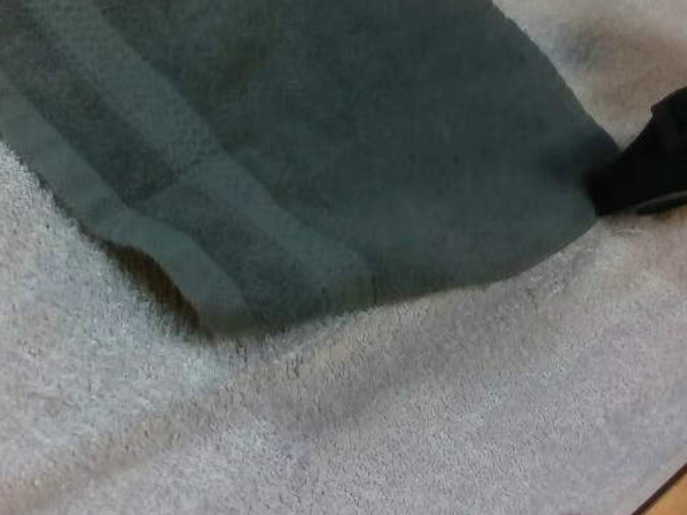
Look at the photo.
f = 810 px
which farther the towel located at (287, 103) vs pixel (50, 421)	towel located at (287, 103)
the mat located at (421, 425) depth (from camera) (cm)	35.6
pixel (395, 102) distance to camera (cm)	41.0
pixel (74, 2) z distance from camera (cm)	35.3
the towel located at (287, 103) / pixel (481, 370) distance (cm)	15.3
